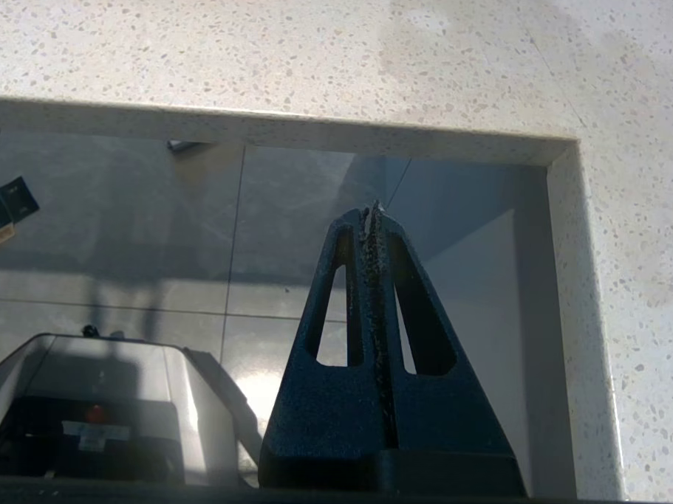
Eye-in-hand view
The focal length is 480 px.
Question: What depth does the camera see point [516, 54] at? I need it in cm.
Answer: Somewhere near 29.8 centimeters.

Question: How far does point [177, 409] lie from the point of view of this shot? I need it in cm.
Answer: That's 77.9 centimeters.

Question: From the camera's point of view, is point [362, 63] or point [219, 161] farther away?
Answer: Point [219, 161] lies farther out.

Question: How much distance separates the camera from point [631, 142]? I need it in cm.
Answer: That's 28.8 centimeters.

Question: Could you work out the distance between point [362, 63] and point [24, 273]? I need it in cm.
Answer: About 108.4 centimeters, straight-line.

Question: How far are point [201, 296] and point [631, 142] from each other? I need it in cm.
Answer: Roughly 94.4 centimeters.

